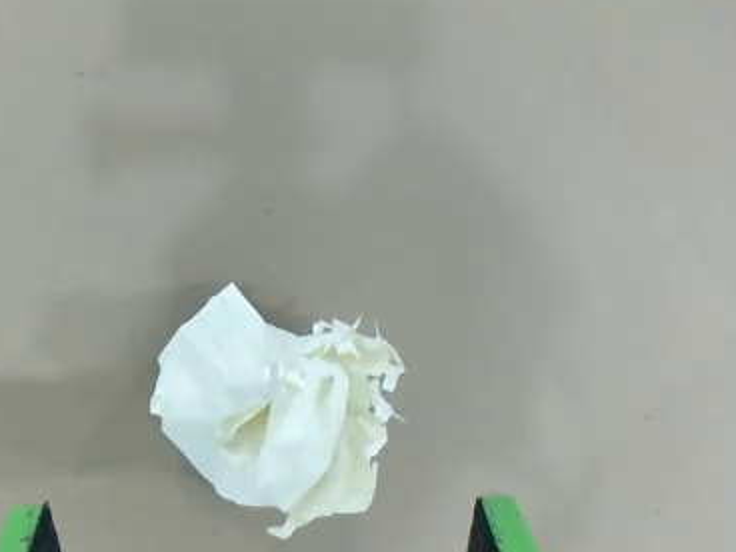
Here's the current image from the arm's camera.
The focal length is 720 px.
Does the crumpled paper at pixel (277, 425) appear deeper in the image than the spot at pixel (275, 221)? (yes/no)
no
Does the spot at pixel (251, 105) appear deeper in the image than the spot at pixel (445, 497)? (yes/no)
no
distance camera the spot at pixel (575, 105)
19.7 cm
Estimate how far from the lens the spot at pixel (173, 337) is.
18.8 cm
need distance the crumpled paper at pixel (277, 425) to the spot at pixel (575, 105)
12.1 cm
At what distance from the camera does the spot at pixel (671, 423) appear?
22.2 cm
